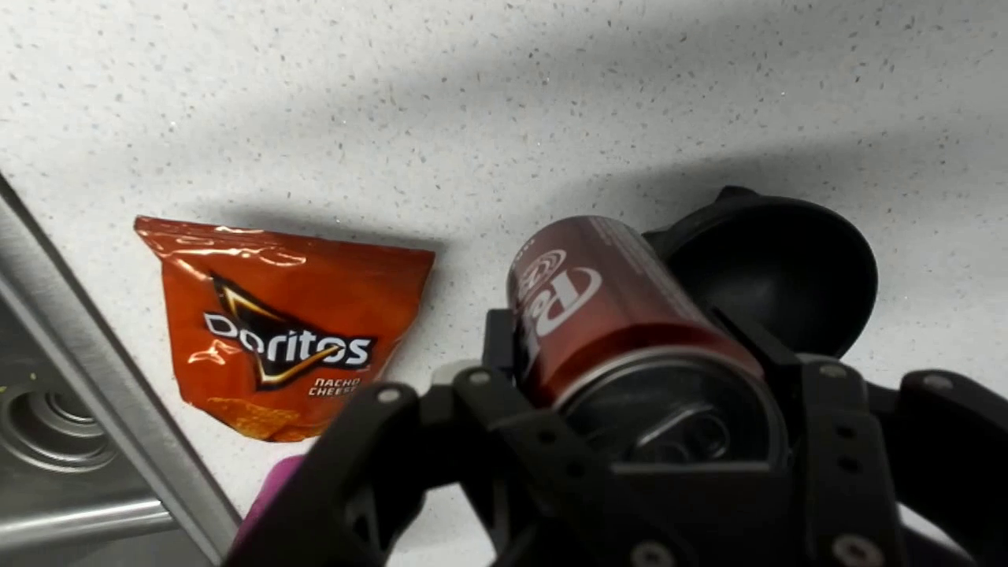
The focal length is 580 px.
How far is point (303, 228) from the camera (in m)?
0.308
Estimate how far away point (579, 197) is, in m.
0.304
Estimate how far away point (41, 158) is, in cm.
28.8
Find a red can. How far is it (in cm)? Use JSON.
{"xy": [631, 367], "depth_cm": 11.4}
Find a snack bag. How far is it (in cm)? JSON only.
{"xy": [292, 305], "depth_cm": 27.8}
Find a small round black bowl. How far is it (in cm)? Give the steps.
Pixel: (768, 258)
Edges: (683, 219), (871, 308)
Apparent size = √((871 - 683)² + (308 - 219)²) = 208 px
Real size ≈ 10.1 cm
Distance from the camera = focal length × real size / apparent size = 580 × 10.1 / 208 = 28.2 cm
